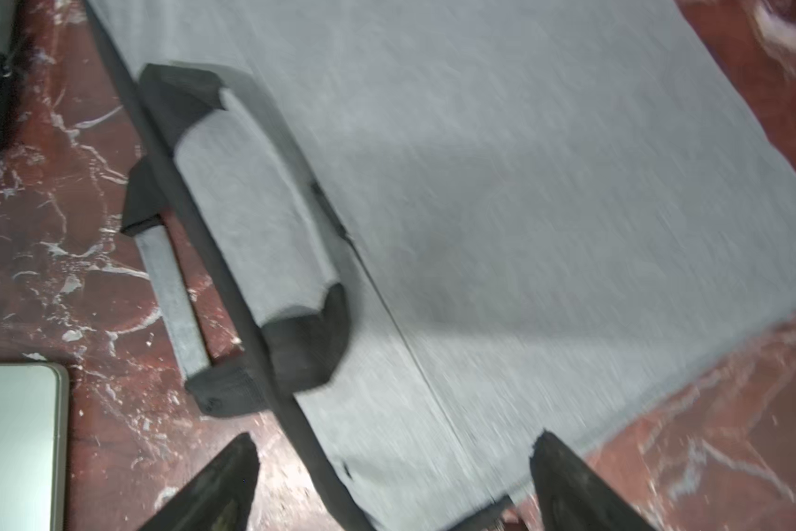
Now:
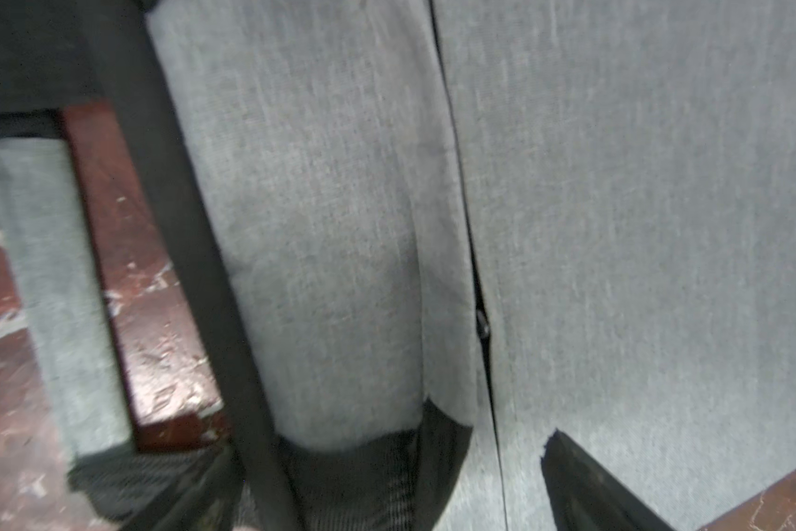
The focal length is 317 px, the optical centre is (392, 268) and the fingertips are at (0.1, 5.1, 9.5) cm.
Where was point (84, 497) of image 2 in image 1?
[192, 397]
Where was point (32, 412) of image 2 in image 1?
[169, 358]
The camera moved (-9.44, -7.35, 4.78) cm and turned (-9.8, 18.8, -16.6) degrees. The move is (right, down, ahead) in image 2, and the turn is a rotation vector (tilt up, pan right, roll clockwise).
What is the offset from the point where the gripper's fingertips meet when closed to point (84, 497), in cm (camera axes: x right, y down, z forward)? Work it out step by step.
Match in image 1: (192, 397)
Lens distortion: small
Without the rotation = (192, 397) rotated by (9.8, -18.8, 16.6) degrees = (-17, 274)
Parallax in y = 274 − 497 = -223 px
Pixels from centre = 274 − 268 = 6 px
Depth = (focal length × move down − pixels from centre × move ahead) ÷ parallax = (317 × (-7.35) − 6 × 4.78) ÷ (-223) = (-2329.95 − 28.68) ÷ (-223) = -2358.63 ÷ (-223) = 10.6 cm
Right of the camera ≈ -10.3 cm
Down from the camera ≈ 7.2 cm
From the fingertips = (right, down, depth) − fingertips = (-10.3, 7.2, 10.6) − (0.1, 5.1, 9.5) = (-10.4, 2.1, 1.1) cm
Between the fingers? no
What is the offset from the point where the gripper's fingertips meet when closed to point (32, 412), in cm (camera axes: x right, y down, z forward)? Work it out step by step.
Match in image 1: (169, 358)
Lens distortion: small
Without the rotation = (169, 358) rotated by (9.8, -18.8, 16.6) degrees = (-51, 216)
Parallax in y = 216 − 412 = -196 px
Pixels from centre = 216 − 268 = -52 px
Depth = (focal length × move down − pixels from centre × move ahead) ÷ parallax = (317 × (-7.35) − (-52) × 4.78) ÷ (-196) = (-2329.95 − (-248.56)) ÷ (-196) = -2081.39 ÷ (-196) = 10.6 cm
Right of the camera ≈ -12.1 cm
Down from the camera ≈ 4.5 cm
From the fingertips = (right, down, depth) − fingertips = (-12.1, 4.5, 10.6) − (0.1, 5.1, 9.5) = (-12.2, -0.6, 1.1) cm
Between the fingers? no
